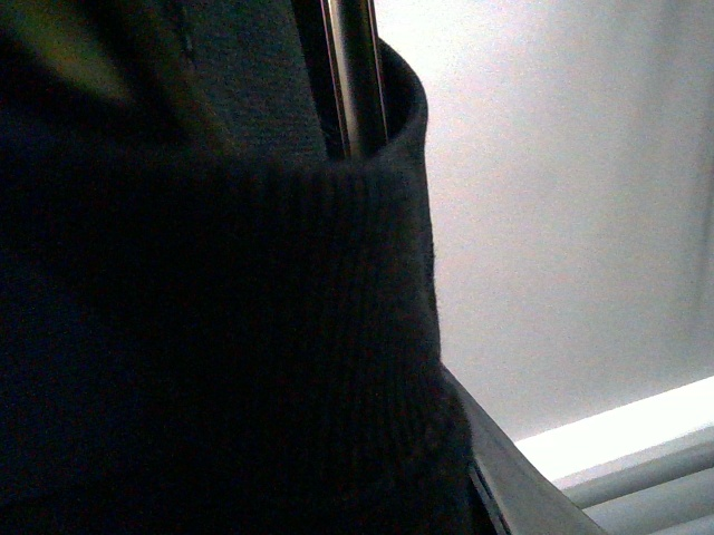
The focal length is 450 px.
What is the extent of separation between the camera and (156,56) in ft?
0.237

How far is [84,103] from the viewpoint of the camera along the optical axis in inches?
2.62

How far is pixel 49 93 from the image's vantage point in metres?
0.065

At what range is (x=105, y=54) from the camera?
0.068 metres

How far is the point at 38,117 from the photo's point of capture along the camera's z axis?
62mm

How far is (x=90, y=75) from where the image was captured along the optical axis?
0.067 metres

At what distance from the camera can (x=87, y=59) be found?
6.7 cm

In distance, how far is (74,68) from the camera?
6.6 cm

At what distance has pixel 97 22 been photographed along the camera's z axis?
0.068 meters
